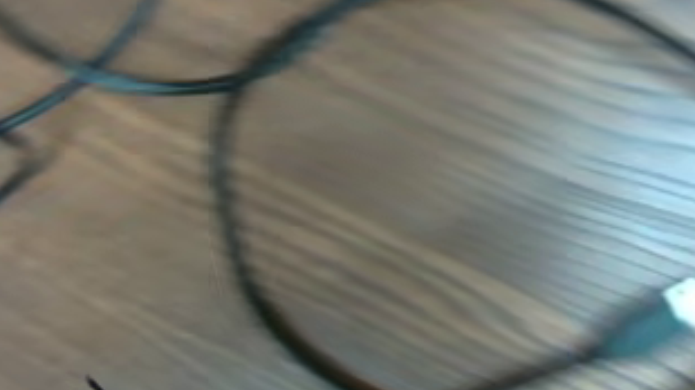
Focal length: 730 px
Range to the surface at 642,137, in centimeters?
Approximately 23.5 cm.
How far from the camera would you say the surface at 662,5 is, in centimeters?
23.2 cm or so.
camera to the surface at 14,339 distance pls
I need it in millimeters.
The surface at 14,339 sits about 283 mm away.
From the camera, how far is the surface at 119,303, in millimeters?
It's roughly 274 mm from the lens.
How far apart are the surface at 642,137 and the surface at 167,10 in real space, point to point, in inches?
The distance is about 6.7 in.
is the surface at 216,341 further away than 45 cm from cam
No
